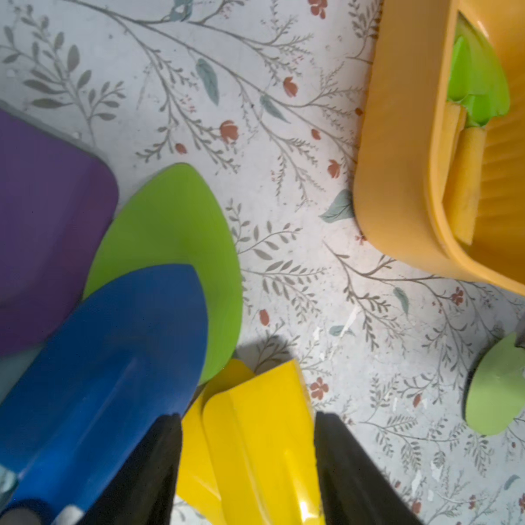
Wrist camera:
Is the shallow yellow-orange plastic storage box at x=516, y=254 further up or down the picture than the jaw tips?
up

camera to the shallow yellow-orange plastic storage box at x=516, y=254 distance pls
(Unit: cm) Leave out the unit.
22.1

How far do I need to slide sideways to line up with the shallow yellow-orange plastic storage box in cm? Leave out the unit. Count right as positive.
20.7

